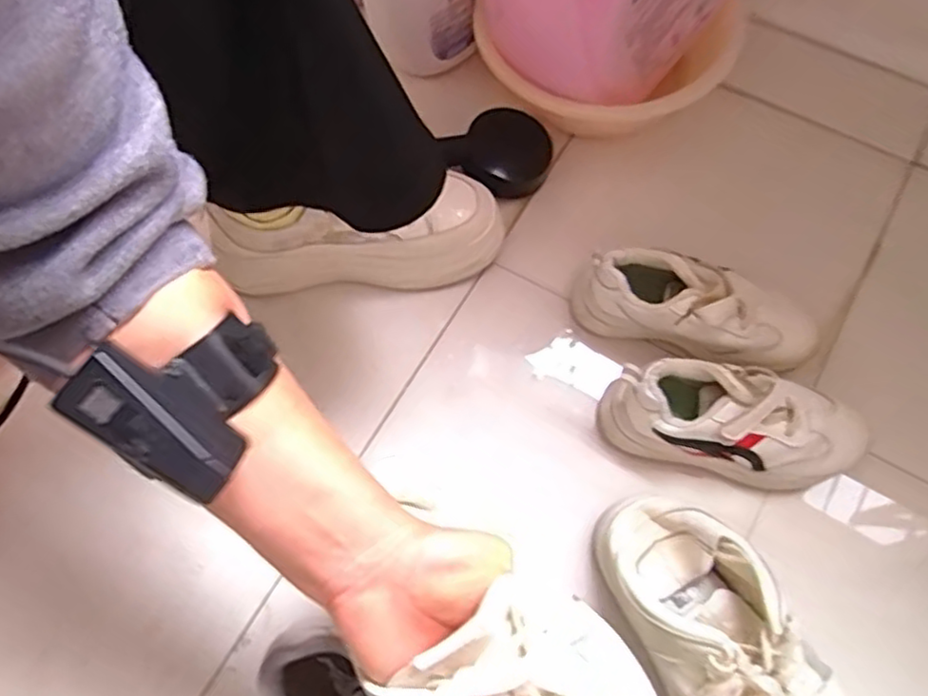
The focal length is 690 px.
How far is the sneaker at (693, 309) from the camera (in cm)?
54.7
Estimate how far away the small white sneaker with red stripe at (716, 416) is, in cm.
51.6
